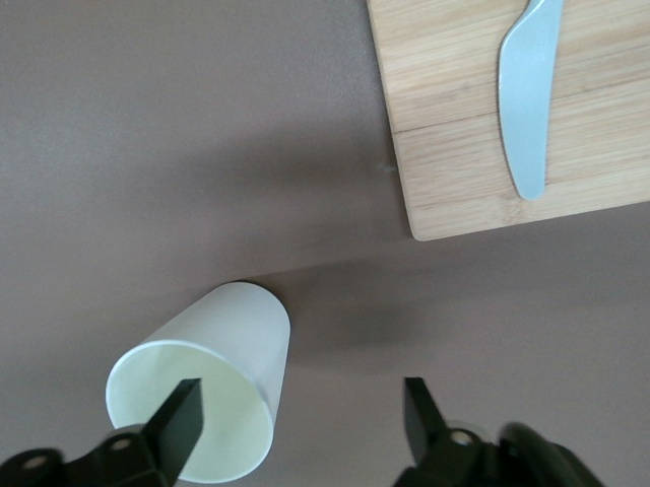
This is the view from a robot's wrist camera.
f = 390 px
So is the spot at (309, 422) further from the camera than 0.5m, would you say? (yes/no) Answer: no
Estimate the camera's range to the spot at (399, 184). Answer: Around 0.205m.
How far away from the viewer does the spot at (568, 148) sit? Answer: Close to 0.177m.
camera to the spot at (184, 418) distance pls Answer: Estimated at 0.134m.
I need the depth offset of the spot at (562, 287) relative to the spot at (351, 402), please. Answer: I'd say -0.041m.
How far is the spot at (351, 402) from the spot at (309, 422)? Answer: Roughly 0.035m in a straight line.
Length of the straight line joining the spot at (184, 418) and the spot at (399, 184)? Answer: That's roughly 0.145m.
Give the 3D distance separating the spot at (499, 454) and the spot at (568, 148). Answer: My estimate is 0.138m.
